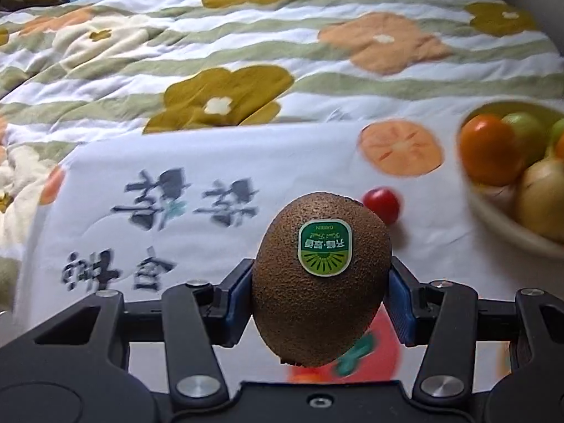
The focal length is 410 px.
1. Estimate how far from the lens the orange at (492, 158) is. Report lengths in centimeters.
31
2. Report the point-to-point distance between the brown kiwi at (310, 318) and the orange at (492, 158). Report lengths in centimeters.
24
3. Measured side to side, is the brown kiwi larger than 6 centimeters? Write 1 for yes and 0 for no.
0
